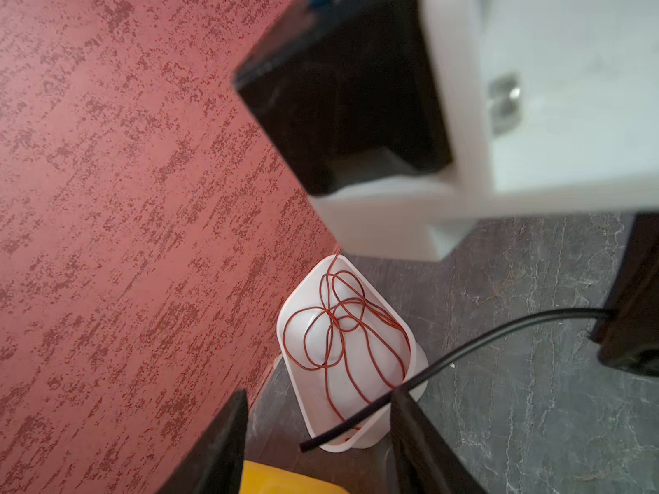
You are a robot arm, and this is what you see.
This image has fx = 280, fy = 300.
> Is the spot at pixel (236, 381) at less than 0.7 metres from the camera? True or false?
True
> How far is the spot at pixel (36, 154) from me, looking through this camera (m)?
0.304 metres
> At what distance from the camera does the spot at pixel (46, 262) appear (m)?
0.321 metres
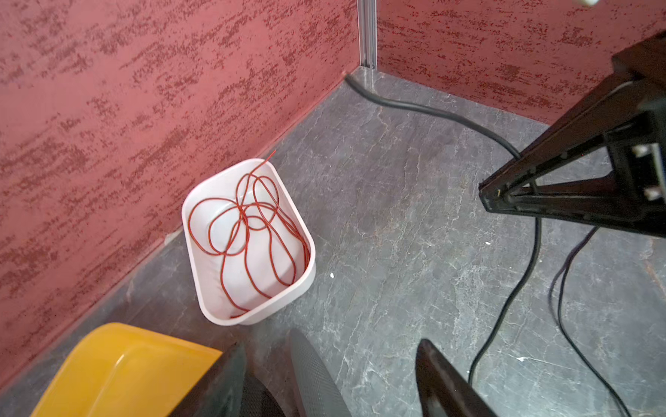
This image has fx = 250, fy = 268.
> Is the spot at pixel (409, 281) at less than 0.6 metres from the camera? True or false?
True
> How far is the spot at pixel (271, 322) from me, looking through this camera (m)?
0.361 metres
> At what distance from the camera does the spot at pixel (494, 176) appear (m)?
0.157 metres
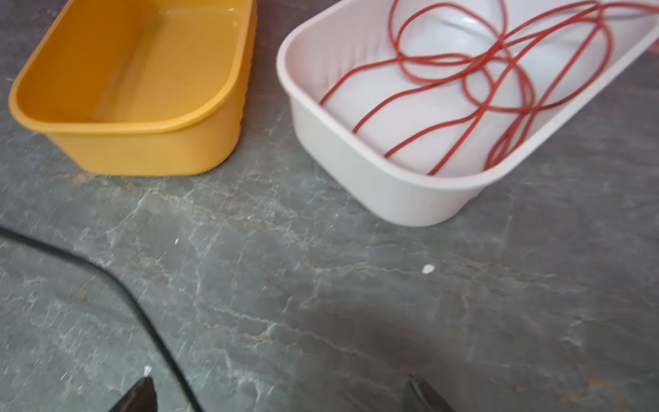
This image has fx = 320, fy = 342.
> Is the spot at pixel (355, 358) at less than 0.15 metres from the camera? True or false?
False
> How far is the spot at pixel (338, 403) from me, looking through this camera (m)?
0.175 metres
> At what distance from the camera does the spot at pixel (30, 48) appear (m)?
0.321 metres
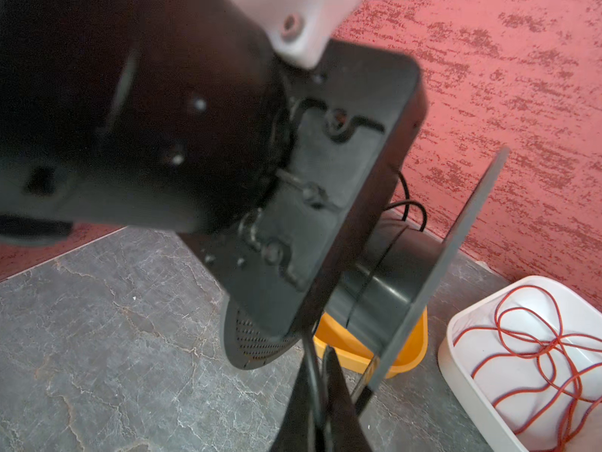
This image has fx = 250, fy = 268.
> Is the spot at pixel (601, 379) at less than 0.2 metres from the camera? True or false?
False
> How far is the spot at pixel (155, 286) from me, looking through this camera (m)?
0.422 metres
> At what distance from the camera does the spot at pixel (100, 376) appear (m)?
0.334 metres
